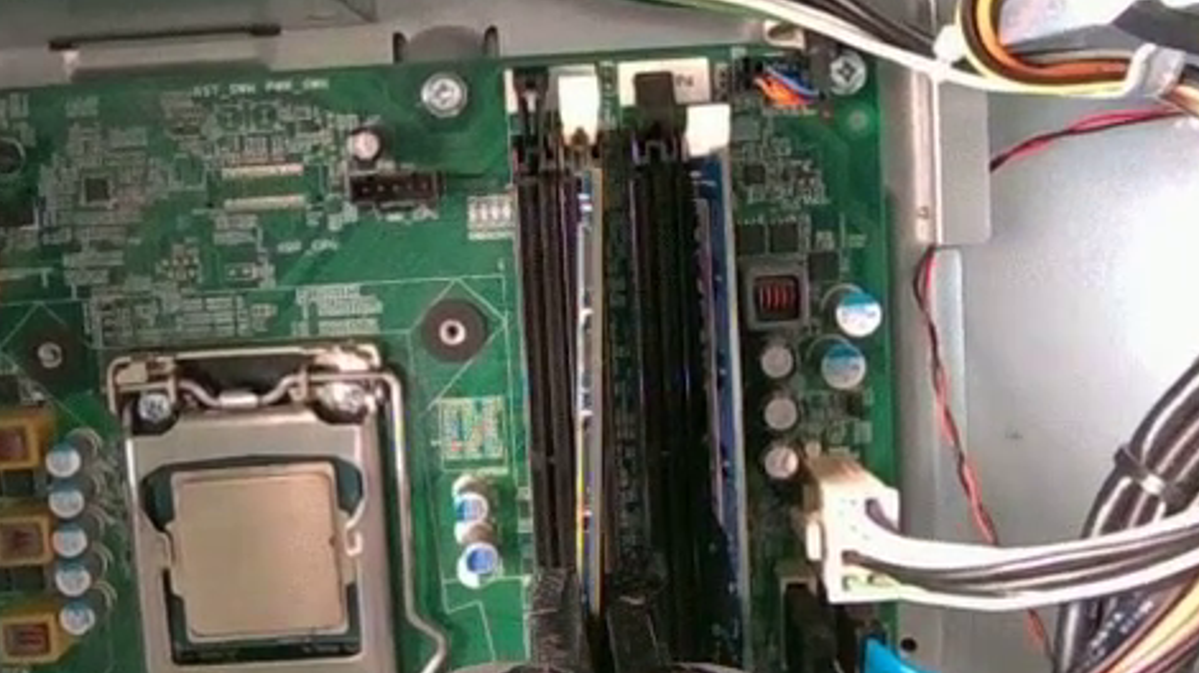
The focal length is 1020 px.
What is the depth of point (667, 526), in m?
0.18
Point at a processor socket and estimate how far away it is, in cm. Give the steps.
Pixel: (256, 551)
Opposite edges: (134, 531), (387, 520)
Apparent span = sqrt((387 - 134)^2 + (531 - 520)^2) = 253 px
Real span ≈ 4.6 cm
Depth = focal length * real span / apparent span = 1020 * 4.6 / 253 = 18.5 cm
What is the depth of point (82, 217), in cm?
18.6
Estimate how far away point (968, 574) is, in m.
0.15
